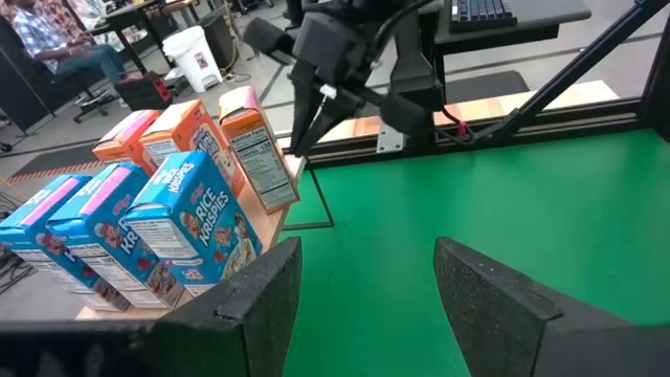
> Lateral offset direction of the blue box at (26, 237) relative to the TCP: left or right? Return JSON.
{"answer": "left"}
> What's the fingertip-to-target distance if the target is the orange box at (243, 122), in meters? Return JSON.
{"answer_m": 0.250}
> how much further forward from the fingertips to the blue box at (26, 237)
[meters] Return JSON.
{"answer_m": 0.137}
